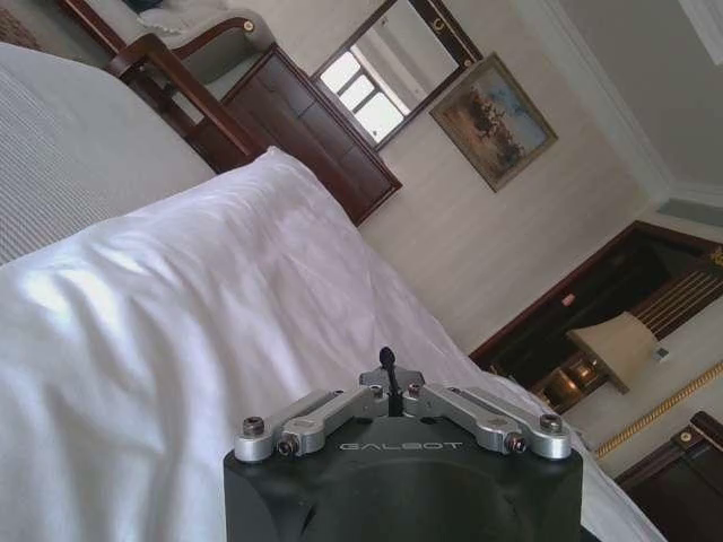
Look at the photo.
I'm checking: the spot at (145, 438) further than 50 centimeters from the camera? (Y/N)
N.
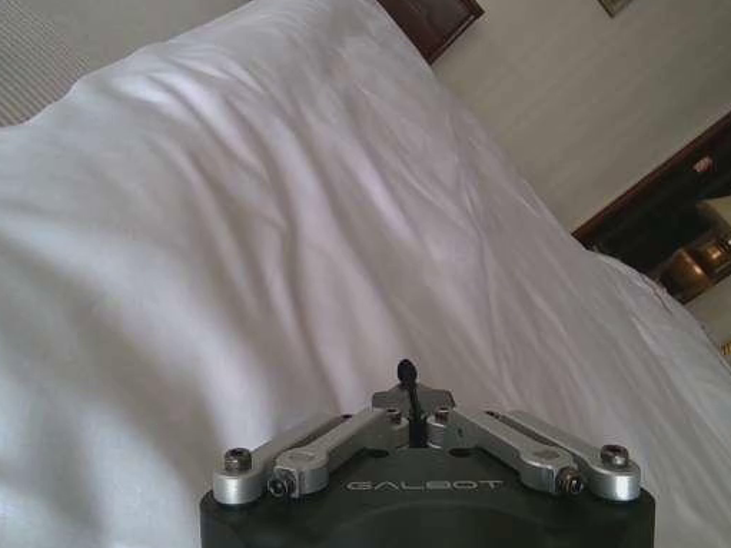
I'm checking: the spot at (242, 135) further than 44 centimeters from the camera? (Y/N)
N.
